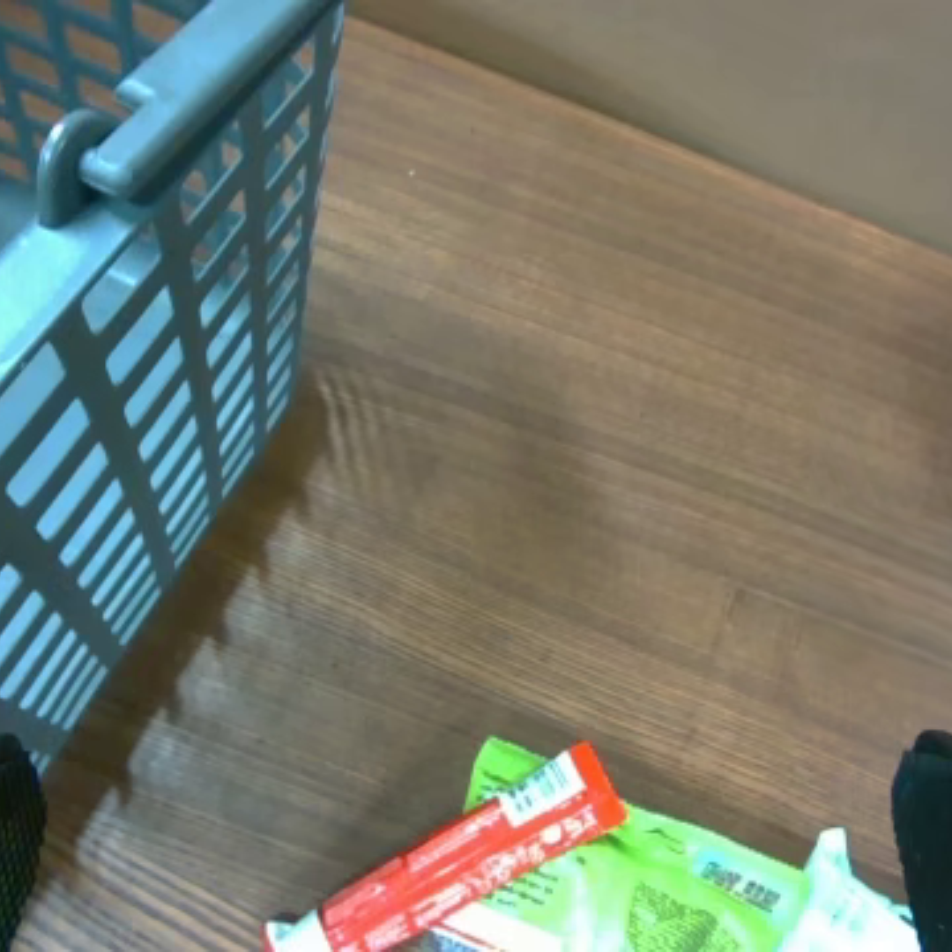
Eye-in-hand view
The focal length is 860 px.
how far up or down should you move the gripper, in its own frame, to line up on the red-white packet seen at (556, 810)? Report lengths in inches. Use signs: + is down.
7.6
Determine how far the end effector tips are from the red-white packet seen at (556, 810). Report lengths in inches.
10.4
